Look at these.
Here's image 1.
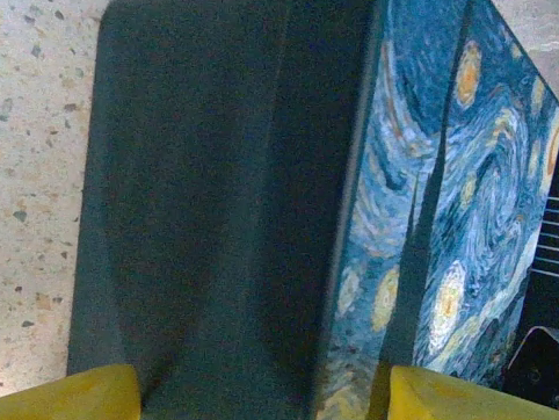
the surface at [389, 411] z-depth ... 9.1 cm
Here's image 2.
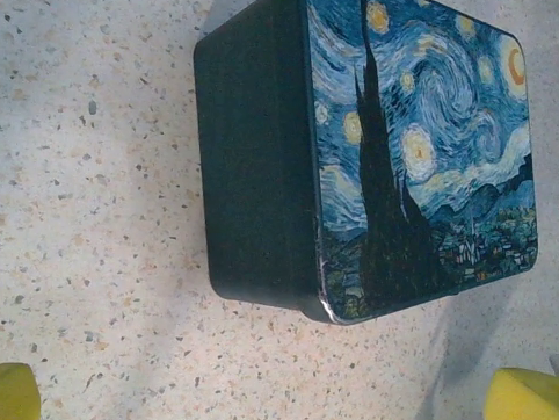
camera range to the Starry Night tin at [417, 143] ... 18.7 cm
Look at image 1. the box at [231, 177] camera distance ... 7.4 cm
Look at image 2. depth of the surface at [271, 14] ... 16.1 cm
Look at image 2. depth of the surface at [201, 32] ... 21.2 cm
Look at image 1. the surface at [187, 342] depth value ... 8.0 cm
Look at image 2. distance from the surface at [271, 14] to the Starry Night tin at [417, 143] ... 7.7 cm
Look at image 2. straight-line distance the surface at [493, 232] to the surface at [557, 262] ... 30.8 cm
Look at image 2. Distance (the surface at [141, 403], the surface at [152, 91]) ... 13.2 cm
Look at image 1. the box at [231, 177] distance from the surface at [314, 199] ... 1.7 cm
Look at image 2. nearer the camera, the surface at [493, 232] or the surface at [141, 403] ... the surface at [141, 403]
